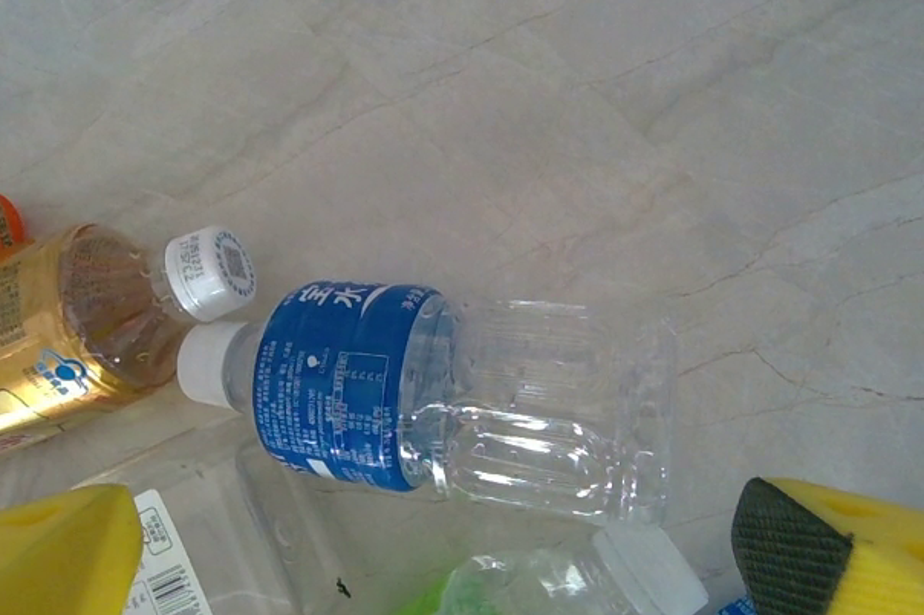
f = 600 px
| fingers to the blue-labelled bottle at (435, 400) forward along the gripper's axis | 6.7 centimeters |
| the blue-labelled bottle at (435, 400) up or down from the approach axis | down |
